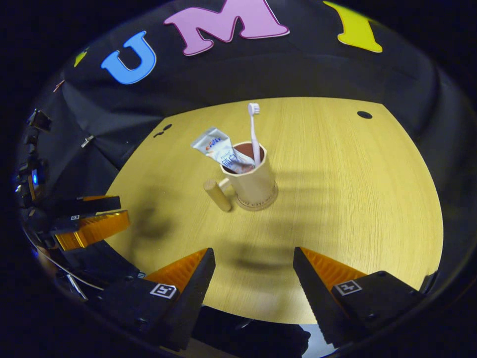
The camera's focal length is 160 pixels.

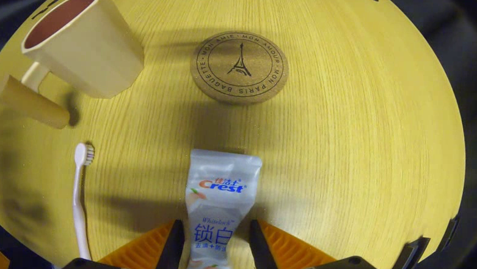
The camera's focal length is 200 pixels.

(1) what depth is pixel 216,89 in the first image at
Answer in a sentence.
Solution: Pixel 216,89 in the first image appears at a camera distance of 582 millimetres.
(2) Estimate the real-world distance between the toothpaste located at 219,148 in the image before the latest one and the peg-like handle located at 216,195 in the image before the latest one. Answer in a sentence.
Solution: The 3D distance between the toothpaste located at 219,148 in the image before the latest one and the peg-like handle located at 216,195 in the image before the latest one comes to 91 millimetres.
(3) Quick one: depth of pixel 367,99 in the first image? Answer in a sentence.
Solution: The camera is separated from pixel 367,99 in the first image by 397 millimetres.
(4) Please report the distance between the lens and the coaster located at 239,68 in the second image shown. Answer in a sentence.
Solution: From where the picture was taken, the coaster located at 239,68 in the second image shown is about 177 millimetres away.
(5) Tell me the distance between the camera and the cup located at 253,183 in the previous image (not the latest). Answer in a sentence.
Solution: Along the camera's viewing axis, the cup located at 253,183 in the previous image (not the latest) is 246 millimetres out.
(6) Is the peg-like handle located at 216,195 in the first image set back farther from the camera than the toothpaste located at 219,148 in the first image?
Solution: Yes
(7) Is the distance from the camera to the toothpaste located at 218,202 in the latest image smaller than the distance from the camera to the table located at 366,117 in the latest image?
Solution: Yes
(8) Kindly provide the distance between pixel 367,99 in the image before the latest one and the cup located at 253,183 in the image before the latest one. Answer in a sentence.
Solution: The cup located at 253,183 in the image before the latest one lies at a distance from pixel 367,99 in the image before the latest one of about 631 millimetres.
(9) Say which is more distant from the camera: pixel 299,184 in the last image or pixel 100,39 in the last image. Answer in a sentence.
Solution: Of pixel 299,184 in the last image and pixel 100,39 in the last image, the camera is farther from pixel 299,184 in the last image.
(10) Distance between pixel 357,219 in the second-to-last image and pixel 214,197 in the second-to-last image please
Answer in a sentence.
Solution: Between pixel 357,219 in the second-to-last image and pixel 214,197 in the second-to-last image, the distance is 257 millimetres.
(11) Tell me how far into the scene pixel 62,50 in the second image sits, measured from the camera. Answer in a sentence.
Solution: As far as I can tell, pixel 62,50 in the second image is 77 millimetres from the camera.
